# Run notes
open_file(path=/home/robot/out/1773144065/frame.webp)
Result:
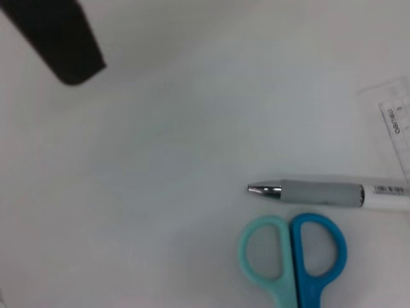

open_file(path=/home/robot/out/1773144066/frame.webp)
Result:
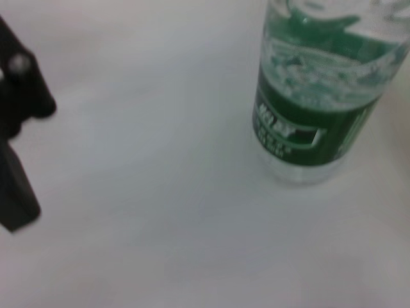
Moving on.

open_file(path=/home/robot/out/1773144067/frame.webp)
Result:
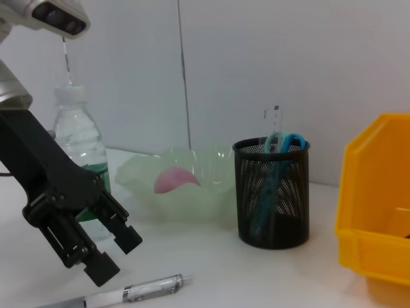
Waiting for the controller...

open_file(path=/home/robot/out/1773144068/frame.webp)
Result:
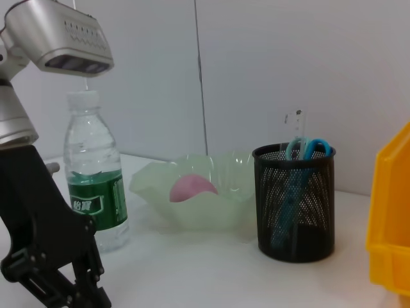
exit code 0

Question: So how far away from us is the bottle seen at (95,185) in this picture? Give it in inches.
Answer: Roughly 16.3 inches from the viewpoint.

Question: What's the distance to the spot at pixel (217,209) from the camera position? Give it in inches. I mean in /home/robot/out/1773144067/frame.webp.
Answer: Looks like 18.5 inches.

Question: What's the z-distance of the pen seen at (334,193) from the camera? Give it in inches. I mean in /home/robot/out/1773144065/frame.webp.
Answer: Approximately 7.5 inches.

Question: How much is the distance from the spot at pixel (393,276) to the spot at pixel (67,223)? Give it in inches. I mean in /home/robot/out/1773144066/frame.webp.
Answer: Approximately 7.3 inches.

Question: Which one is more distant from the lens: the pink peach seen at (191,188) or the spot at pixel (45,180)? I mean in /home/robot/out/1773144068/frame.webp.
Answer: The pink peach seen at (191,188) is deeper.

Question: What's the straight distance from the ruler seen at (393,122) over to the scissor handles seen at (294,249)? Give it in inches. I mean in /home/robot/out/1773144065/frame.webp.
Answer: About 3.4 inches.

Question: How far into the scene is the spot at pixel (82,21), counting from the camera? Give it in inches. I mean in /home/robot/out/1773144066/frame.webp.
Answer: Somewhere near 12.1 inches.

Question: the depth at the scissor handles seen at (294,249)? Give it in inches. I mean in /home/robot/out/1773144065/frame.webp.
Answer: Estimated at 7.4 inches.

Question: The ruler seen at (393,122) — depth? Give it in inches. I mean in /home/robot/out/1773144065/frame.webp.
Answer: That's 8.1 inches.

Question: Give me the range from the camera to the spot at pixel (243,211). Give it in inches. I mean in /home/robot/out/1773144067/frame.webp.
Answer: About 16.5 inches.

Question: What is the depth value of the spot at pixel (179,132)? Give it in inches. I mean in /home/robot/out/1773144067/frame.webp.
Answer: Depth: 30.5 inches.

